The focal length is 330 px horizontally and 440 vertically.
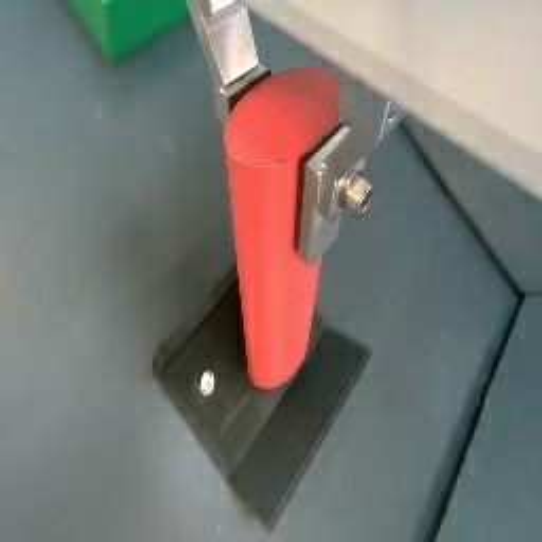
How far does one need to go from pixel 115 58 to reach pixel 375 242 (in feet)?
0.875

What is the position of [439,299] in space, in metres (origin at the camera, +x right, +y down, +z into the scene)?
(0.178, 0.022, 0.335)

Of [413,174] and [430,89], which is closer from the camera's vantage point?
[430,89]

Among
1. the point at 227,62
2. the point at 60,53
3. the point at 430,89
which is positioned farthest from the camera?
the point at 60,53

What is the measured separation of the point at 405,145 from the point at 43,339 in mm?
372

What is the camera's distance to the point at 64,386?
0.214m

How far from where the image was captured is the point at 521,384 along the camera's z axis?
311 millimetres

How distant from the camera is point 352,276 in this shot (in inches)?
12.11

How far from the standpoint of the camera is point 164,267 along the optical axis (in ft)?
0.830

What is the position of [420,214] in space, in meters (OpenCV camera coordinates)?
(0.168, -0.045, 0.354)

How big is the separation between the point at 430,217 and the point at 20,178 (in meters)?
0.378

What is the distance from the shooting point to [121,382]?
0.738 feet

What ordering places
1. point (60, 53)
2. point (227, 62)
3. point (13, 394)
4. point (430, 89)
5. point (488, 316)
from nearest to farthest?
1. point (430, 89)
2. point (227, 62)
3. point (13, 394)
4. point (60, 53)
5. point (488, 316)

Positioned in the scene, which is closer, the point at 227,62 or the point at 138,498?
the point at 227,62

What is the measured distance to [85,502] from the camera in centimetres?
20.3

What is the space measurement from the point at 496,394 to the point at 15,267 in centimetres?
40.9

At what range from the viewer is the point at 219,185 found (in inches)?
11.23

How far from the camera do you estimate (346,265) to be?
308 millimetres

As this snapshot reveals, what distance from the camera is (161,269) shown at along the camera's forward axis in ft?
0.827

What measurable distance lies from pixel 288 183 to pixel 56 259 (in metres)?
0.188

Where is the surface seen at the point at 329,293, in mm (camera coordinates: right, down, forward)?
(57, 15, 295)

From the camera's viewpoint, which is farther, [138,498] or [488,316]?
[488,316]
